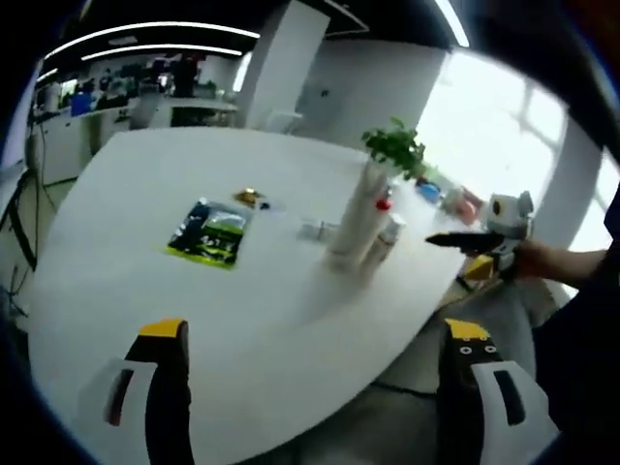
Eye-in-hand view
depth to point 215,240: 30.6 centimeters
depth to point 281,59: 206.1 centimeters
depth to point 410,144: 93.1 centimeters
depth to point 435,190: 113.5 centimeters
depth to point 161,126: 147.3 centimeters
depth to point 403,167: 96.5 centimeters
